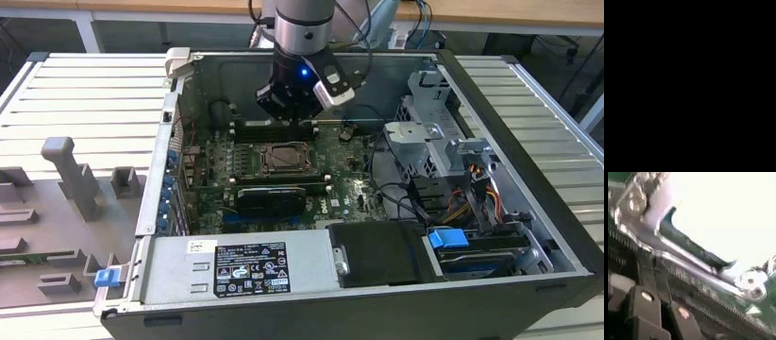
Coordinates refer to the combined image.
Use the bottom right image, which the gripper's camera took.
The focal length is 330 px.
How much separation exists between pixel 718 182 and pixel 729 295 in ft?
0.21

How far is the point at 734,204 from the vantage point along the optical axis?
150mm

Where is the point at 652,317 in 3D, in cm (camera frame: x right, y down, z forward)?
(-1.3, 2.0, 10.7)

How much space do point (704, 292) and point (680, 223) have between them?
0.151 feet

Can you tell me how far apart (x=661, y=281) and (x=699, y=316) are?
0.167 feet

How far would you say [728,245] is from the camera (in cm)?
16.0

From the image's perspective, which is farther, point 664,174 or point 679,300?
point 679,300

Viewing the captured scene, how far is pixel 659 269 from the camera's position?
0.16 metres

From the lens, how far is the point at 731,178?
0.473ft

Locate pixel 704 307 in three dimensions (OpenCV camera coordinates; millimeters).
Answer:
(7, 28, 184)

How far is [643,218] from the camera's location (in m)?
0.15

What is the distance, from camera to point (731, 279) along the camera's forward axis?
173 mm

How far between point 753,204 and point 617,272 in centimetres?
7.0

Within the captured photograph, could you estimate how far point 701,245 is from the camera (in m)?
0.16

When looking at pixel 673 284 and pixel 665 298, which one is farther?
pixel 673 284

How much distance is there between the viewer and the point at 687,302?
0.18 metres

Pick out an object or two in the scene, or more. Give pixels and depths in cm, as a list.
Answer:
- cpu cover [635, 196]: 14.4 cm
